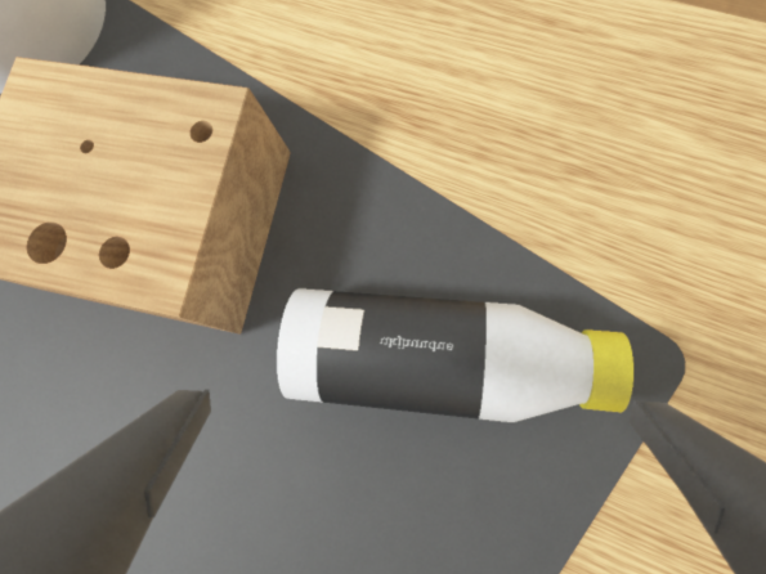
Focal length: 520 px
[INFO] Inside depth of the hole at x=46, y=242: 15 mm
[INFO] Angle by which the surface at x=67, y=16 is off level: 81°
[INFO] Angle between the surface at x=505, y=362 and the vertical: 86°
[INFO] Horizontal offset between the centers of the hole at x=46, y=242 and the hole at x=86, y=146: 42 mm
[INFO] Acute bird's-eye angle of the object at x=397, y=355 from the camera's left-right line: 5°
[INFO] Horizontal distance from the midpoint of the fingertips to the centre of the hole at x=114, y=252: 130 mm
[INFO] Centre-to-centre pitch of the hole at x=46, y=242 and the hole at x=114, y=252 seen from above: 30 mm
